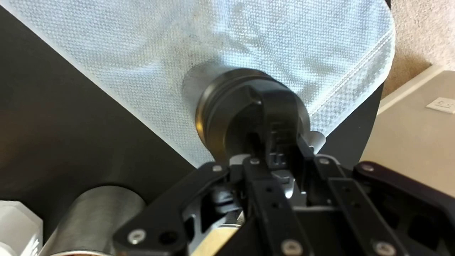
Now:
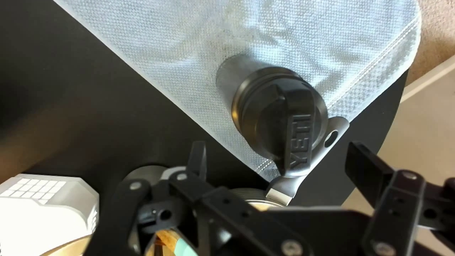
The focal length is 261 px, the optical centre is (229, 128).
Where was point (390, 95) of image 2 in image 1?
[365, 109]
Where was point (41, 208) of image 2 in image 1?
out of view
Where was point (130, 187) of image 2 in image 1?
on the gripper
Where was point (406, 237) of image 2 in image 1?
on the gripper
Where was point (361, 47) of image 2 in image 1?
[336, 58]
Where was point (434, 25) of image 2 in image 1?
[403, 43]
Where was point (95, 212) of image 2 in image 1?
[36, 243]
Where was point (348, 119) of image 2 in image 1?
[324, 134]
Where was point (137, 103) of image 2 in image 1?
[90, 114]
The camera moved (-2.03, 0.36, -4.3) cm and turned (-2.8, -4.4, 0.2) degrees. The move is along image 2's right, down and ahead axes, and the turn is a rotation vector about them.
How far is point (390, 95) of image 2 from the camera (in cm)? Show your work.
Same point in image 1: (365, 109)
Lens distortion: small
Corrected for the turn = (365, 109) rotated by (2.8, 4.4, -0.2) degrees = (392, 94)
Disparity in x = 392 - 390 = 2 px, too small to triangulate
Depth by eye ≈ 50.4 cm
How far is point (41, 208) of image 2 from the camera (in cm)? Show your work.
Same point in image 1: out of view, so can't triangulate
Depth by eye ≈ 36.9 cm
